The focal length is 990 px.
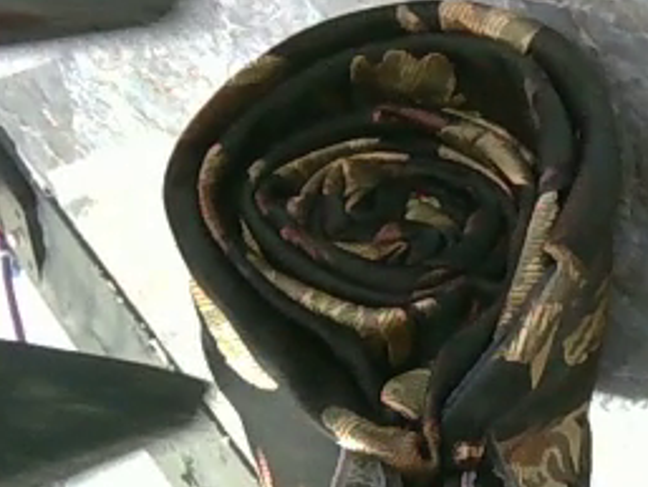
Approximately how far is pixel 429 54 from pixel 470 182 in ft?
0.079

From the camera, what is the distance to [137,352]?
1.600 feet

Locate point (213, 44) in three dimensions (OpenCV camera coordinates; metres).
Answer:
(-0.029, -0.054, 0.279)

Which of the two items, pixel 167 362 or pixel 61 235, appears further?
pixel 61 235

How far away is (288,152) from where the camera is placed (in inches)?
6.43

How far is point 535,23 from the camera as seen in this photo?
157 millimetres

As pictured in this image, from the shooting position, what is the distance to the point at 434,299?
0.137m

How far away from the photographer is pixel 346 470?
0.400 ft

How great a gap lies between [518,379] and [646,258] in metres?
0.057

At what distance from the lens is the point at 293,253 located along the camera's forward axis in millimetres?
146

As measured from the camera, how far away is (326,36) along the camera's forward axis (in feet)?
0.554

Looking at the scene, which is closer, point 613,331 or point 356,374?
point 356,374

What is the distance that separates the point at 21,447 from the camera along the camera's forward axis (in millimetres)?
208

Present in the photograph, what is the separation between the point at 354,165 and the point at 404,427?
0.052 meters

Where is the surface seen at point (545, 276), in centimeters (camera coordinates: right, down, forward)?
(2.8, 0.4, 12.2)

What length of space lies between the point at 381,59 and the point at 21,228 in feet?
1.419

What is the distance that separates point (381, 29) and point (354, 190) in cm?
2.9

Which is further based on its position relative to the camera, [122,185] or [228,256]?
[122,185]

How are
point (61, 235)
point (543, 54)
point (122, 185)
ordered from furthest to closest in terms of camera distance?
point (61, 235) > point (122, 185) > point (543, 54)

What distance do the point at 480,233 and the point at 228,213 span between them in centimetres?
3.8

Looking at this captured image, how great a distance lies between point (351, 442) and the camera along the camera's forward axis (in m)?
0.125

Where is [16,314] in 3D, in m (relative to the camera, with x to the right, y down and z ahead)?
(-0.200, 0.048, 0.674)

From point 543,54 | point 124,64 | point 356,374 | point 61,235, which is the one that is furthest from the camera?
point 61,235
